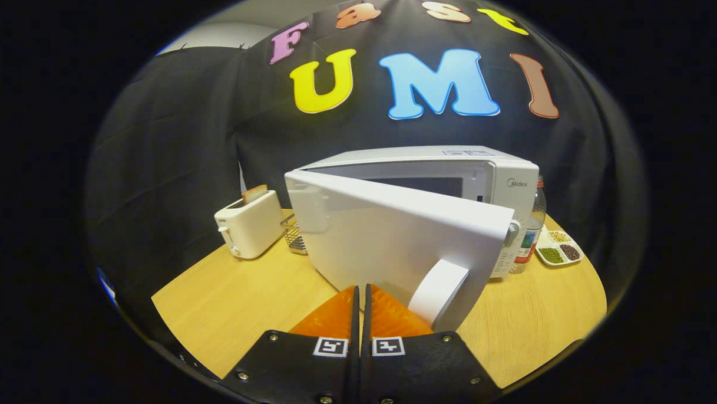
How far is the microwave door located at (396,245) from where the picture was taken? 14.3 cm
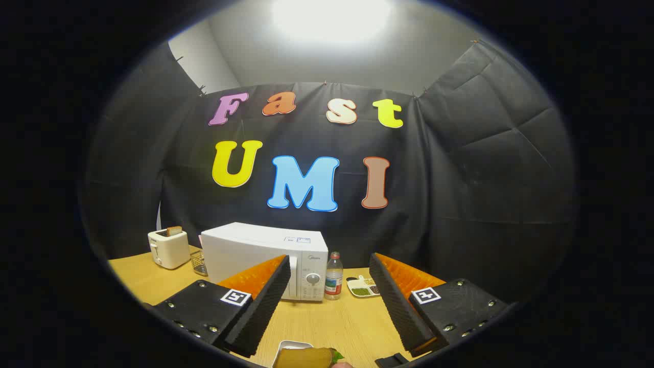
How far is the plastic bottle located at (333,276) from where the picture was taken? 45.5 cm
